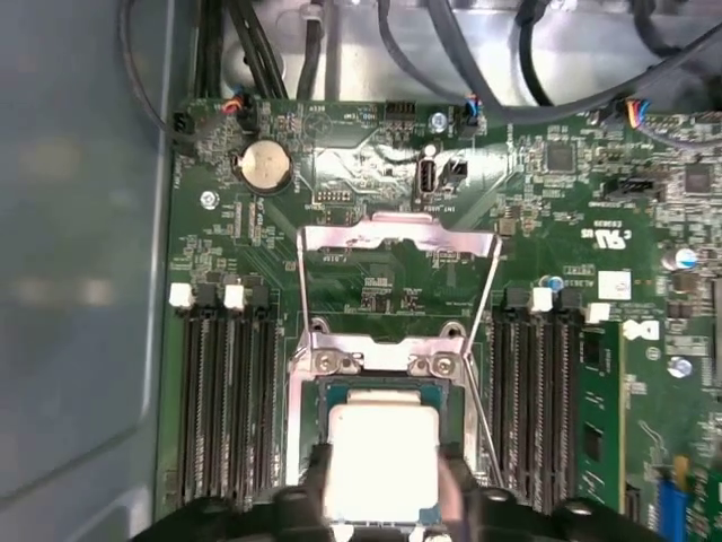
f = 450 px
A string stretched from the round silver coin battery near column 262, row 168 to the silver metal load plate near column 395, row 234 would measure 60 millimeters.
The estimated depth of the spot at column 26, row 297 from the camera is 110 millimeters.
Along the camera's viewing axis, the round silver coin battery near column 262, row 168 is 181 millimeters out.
